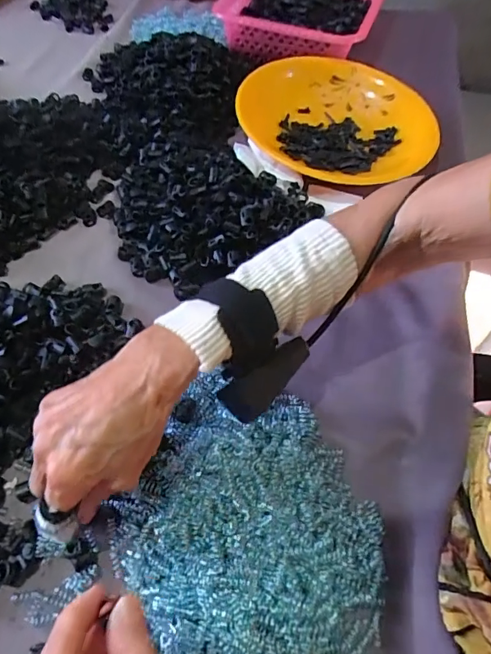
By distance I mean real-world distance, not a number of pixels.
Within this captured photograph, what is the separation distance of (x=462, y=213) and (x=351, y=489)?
0.210 meters

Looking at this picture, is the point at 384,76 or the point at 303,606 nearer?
the point at 303,606

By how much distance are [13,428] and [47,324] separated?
0.316ft

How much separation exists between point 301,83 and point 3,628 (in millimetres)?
673

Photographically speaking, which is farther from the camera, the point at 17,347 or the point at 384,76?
the point at 384,76

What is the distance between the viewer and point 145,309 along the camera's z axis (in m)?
0.426

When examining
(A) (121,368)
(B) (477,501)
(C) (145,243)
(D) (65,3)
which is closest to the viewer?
(A) (121,368)

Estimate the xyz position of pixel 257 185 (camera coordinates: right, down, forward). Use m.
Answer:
(0.011, -0.152, 0.484)

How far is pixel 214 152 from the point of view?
517 mm

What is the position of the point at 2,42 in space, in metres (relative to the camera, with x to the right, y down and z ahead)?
(-0.381, -0.445, 0.659)

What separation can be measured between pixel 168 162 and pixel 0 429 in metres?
0.318

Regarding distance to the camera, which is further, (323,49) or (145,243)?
(323,49)

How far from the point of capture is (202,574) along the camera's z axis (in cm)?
29.3

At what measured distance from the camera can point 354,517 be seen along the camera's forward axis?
1.108ft

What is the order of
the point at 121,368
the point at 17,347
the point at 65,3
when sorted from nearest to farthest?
the point at 121,368
the point at 17,347
the point at 65,3

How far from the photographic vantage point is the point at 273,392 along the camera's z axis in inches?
12.74

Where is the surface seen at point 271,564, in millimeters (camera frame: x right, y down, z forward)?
(15, 153, 298)

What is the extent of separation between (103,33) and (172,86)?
0.894 feet

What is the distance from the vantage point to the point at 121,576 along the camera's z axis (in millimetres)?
304

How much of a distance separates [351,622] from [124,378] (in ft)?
0.712

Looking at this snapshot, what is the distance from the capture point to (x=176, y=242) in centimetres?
45.4

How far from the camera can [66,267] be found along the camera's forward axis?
0.440 m

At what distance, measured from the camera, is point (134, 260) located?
0.448m
